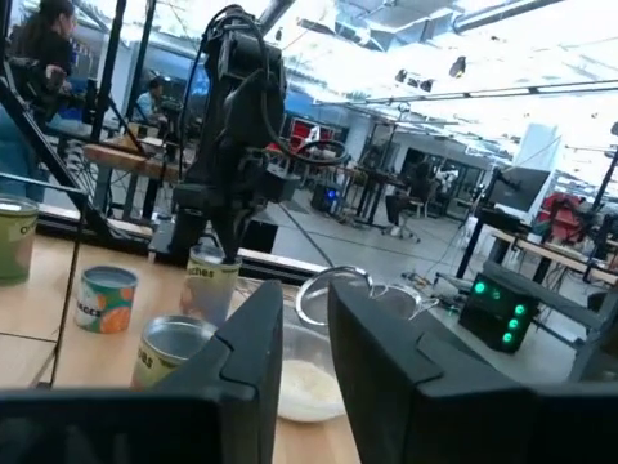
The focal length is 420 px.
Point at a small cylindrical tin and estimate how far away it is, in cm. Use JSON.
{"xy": [108, 282], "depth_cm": 47.6}
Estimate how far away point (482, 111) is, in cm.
493.7
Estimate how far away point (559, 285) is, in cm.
311.0
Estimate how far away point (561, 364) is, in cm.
323.4
